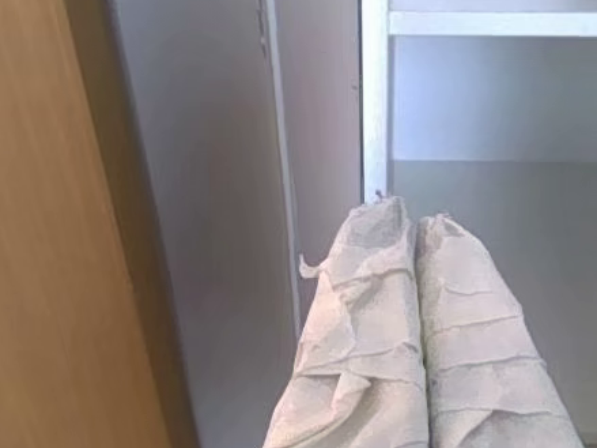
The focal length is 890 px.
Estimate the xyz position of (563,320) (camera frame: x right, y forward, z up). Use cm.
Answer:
(31.0, 102.1, -11.4)

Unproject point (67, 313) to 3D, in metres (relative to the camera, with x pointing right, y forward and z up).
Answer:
(-0.131, 0.506, -0.052)

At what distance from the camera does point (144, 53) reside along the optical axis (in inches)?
20.90

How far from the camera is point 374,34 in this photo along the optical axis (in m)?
0.65

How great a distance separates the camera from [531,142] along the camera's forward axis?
4.119 ft

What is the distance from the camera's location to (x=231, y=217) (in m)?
0.60

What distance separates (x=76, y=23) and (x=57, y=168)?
75mm

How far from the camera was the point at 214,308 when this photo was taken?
655 mm

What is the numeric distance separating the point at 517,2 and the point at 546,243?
0.54 metres

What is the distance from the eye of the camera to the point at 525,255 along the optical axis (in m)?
1.11

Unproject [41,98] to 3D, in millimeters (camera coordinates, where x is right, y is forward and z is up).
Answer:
(-119, 417, 57)

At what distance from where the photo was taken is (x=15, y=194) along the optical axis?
0.46 metres

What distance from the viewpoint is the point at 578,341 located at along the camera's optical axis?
997 mm

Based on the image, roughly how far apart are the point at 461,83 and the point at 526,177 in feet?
0.54

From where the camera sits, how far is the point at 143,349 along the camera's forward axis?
520mm

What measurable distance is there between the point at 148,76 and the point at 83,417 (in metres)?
0.22
